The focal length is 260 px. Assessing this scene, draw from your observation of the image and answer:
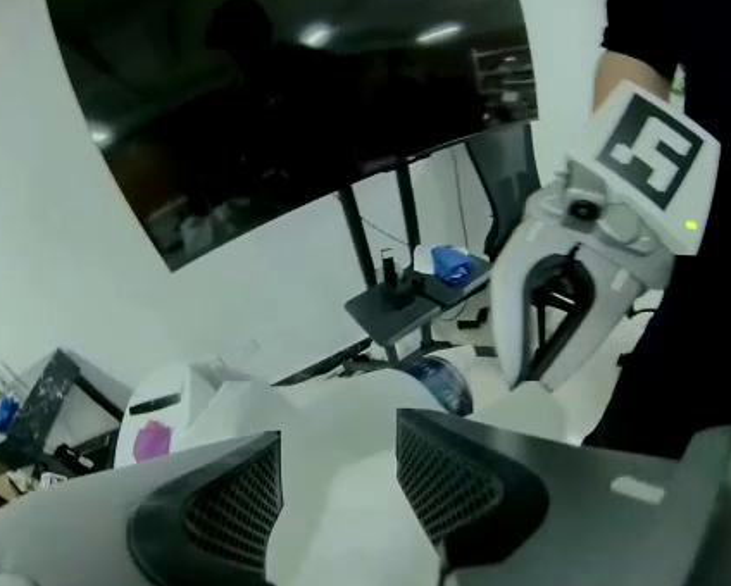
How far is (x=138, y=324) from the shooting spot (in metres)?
0.837

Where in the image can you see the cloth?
(342, 547)

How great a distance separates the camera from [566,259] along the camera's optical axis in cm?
14.6

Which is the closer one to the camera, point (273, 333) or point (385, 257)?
point (385, 257)

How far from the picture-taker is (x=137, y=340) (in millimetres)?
858

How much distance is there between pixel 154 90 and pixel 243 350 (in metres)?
1.050

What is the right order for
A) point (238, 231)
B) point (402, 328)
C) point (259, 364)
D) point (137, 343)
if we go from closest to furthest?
point (238, 231) → point (402, 328) → point (137, 343) → point (259, 364)

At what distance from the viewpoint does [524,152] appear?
110.3cm

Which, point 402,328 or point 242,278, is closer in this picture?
point 402,328

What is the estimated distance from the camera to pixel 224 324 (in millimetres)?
1014

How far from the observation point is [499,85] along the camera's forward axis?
0.615 m

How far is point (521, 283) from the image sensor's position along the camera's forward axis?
0.155m

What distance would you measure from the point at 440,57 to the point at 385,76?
7.10 inches

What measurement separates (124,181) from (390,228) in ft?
3.215

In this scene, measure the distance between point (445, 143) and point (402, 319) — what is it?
1.624 ft

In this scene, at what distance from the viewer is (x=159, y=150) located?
0.351m

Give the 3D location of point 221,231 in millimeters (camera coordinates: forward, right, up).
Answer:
(474, -291, 126)

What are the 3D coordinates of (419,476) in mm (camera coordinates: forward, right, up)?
(82, 21, -66)
